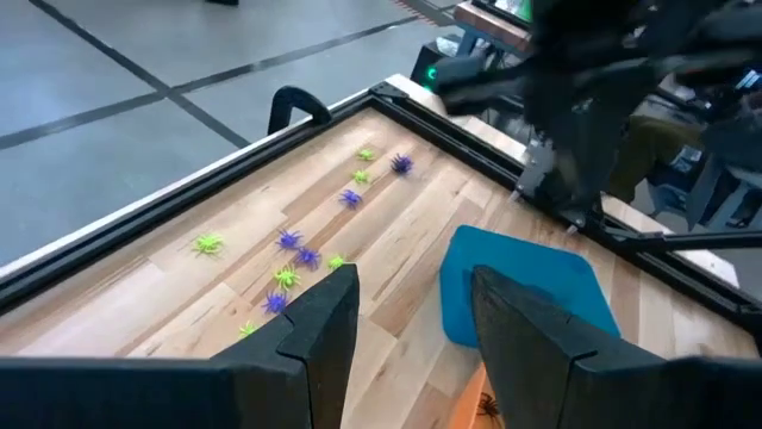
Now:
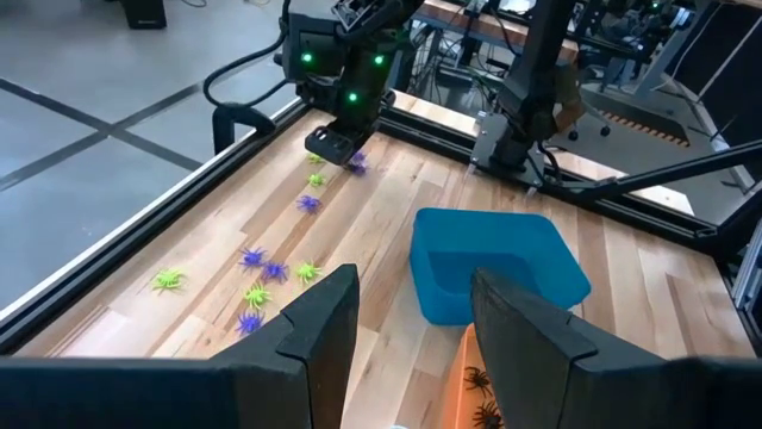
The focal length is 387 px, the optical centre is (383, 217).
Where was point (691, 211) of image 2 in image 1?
[736, 283]
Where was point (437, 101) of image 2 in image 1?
[487, 122]
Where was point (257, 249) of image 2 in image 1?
[294, 233]
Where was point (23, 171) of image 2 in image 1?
[83, 115]
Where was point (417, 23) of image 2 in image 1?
[480, 41]
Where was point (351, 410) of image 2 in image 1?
[359, 409]
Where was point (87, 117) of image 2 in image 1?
[149, 76]
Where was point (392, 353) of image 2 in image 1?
[407, 362]
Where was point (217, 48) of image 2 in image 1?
[281, 33]
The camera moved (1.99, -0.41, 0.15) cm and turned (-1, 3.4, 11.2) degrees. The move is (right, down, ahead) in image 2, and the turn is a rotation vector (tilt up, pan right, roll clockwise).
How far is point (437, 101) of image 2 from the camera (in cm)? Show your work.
In image 1: (487, 122)
Lens distortion: small
With the camera's turn undone = (487, 122) rotated by (1, -3.4, -11.2) degrees = (443, 100)
Shift in x = 443 - 437 = 6 px, too small to triangulate
Depth by eye ~ 253.2 cm
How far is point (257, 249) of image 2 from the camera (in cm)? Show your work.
In image 1: (294, 233)
Lens distortion: small
With the camera's turn undone = (294, 233) rotated by (1, -3.4, -11.2) degrees = (274, 246)
Shift in x = 274 - 257 = 17 px
Pixels from centre = 274 - 383 = -109 px
Depth = (focal length * move right - pixels from centre * move ahead) / shift = (387 * 1.99 - (-109) * 0.15) / 17 = (770.13 - (-16.35)) / 17 = 786.48 / 17 = 46.3 cm
